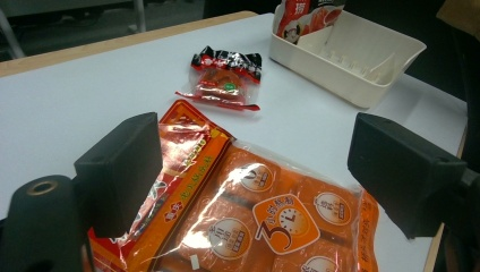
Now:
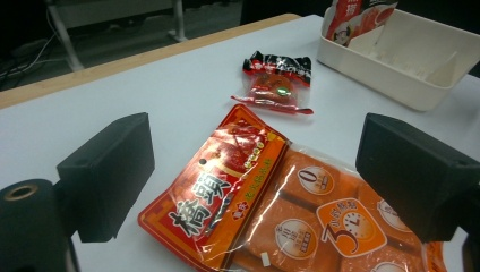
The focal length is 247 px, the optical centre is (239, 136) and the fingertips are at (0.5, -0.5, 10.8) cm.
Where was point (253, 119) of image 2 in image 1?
[196, 115]
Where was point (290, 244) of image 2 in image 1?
[222, 244]
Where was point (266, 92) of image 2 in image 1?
[213, 88]
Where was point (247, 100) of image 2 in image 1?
[192, 96]
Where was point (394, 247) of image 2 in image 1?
[327, 241]
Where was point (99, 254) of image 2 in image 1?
out of view
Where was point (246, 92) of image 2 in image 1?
[192, 87]
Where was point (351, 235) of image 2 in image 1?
[285, 231]
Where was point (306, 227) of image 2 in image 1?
[240, 225]
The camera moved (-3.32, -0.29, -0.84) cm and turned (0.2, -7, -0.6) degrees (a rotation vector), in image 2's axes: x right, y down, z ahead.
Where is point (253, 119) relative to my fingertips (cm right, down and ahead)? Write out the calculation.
Same point in image 1: (196, 115)
Lens distortion: small
With the camera's turn undone = (196, 115) rotated by (-0.2, 7, 0.6) degrees = (227, 116)
Parallax in x = 227 - 253 = -26 px
Pixels from centre = 227 - 239 = -12 px
Depth = (focal length * move right - pixels from centre * move ahead) / parallax = (247 * (-3.32) - (-12) * (-0.84)) / (-26) = (-820.04 - 10.08) / (-26) = -830.12 / (-26) = 31.9 cm
Right of the camera = (x - centre x) * depth / focal length = (253 - 239) * 31.9 / 247 = 1.8 cm
Down from the camera = (y - centre y) * depth / focal length = (119 - 136) * 31.9 / 247 = -2.2 cm
Offset = (right, down, depth) - fingertips = (1.8, -2.2, 31.9) - (0.5, -0.5, 10.8) = (1.3, -1.7, 21.1) cm
Between the fingers? no
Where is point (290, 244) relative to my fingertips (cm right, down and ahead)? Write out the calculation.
Same point in image 1: (222, 244)
Lens distortion: small
With the camera's turn undone = (222, 244) rotated by (-0.2, 7, 0.6) degrees = (251, 245)
Parallax in x = 251 - 290 = -39 px
Pixels from centre = 251 - 239 = 12 px
Depth = (focal length * move right - pixels from centre * move ahead) / parallax = (247 * (-3.32) - 12 * (-0.84)) / (-39) = (-820.04 - (-10.08)) / (-39) = -809.96 / (-39) = 20.8 cm
Right of the camera = (x - centre x) * depth / focal length = (290 - 239) * 20.8 / 247 = 4.3 cm
Down from the camera = (y - centre y) * depth / focal length = (244 - 136) * 20.8 / 247 = 9.1 cm
Offset = (right, down, depth) - fingertips = (4.3, 9.1, 20.8) - (0.5, -0.5, 10.8) = (3.8, 9.6, 10.0) cm
Between the fingers? no
